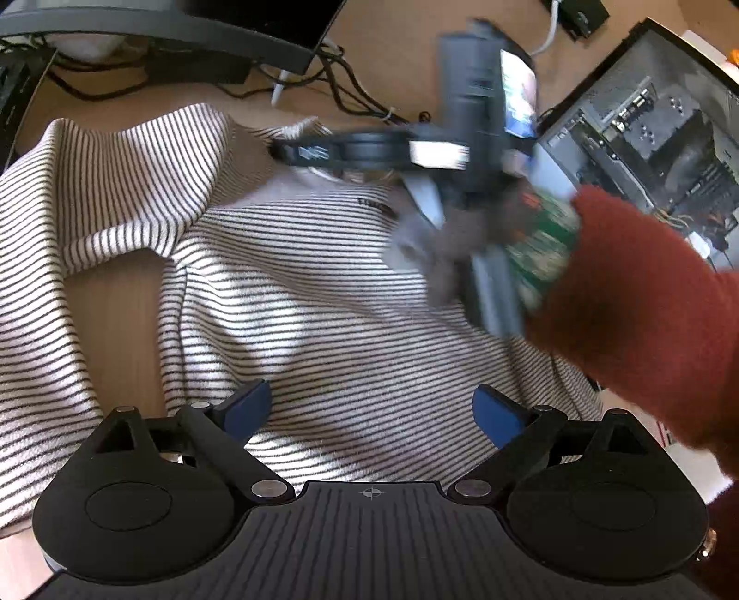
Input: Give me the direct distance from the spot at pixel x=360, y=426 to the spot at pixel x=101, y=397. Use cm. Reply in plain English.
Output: Measured in 3D, the distance from the spot at pixel x=360, y=426 to the spot at pixel x=101, y=397 is 13.0 centimetres.
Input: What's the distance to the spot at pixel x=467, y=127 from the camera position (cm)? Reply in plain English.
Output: The estimated depth of the spot at pixel x=467, y=127 from the camera is 14.3 centimetres.
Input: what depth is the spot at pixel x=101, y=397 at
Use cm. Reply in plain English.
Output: The distance between the lens and the spot at pixel x=101, y=397 is 10.8 centimetres.
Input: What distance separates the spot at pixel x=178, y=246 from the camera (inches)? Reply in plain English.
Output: Measured from the camera, the spot at pixel x=178, y=246 is 6.2 inches away.
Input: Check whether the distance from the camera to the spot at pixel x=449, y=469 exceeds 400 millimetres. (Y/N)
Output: N
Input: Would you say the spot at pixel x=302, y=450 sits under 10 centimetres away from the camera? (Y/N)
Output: N
